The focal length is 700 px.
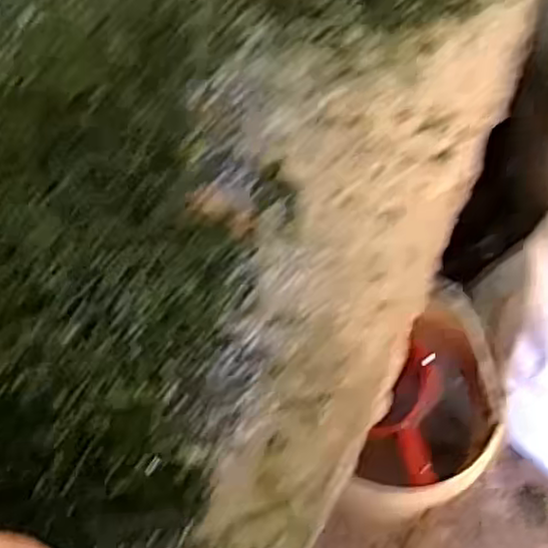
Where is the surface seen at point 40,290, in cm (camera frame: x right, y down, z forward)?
(-18.0, 1.5, 54.8)

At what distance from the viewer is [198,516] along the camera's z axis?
20.95 inches

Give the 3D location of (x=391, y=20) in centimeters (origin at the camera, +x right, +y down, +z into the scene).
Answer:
(12.1, -25.5, 75.2)

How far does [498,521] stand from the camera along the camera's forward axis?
4.044 ft

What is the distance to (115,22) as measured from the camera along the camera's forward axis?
767 mm

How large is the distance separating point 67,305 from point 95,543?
0.188 meters

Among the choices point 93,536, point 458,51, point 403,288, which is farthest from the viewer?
point 458,51

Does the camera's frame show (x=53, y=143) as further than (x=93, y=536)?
Yes

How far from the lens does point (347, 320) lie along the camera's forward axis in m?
0.598

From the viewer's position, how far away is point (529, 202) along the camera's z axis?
1189mm

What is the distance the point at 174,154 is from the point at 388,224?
8.43 inches

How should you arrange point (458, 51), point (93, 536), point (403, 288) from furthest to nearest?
point (458, 51), point (403, 288), point (93, 536)

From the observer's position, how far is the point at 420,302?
0.635m

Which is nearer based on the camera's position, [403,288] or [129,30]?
[403,288]

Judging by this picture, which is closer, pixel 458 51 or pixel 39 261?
pixel 39 261

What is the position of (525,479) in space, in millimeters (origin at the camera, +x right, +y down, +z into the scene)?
(467, 383, 1244)

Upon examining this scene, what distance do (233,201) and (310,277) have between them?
0.352 ft

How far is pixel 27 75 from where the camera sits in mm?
731

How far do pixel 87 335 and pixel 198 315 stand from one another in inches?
3.81

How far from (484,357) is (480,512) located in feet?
1.528

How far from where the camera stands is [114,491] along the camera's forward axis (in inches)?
20.87

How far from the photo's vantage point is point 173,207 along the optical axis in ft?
2.118

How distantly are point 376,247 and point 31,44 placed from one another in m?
0.411
